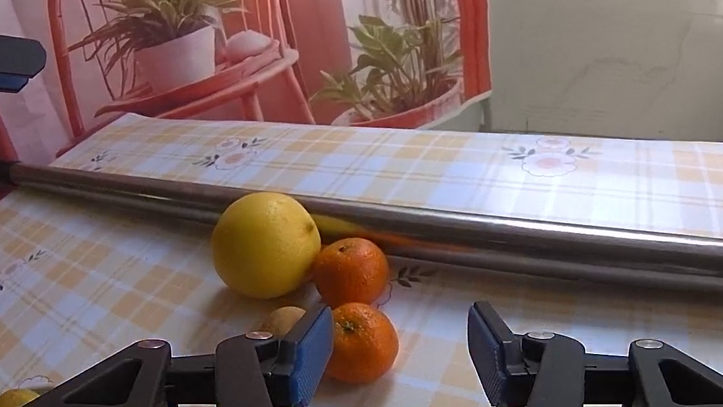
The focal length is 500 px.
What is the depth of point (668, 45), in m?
1.107
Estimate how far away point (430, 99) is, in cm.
109.6
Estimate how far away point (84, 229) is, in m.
0.363
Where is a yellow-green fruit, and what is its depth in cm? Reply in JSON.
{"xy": [263, 241], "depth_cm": 23.7}
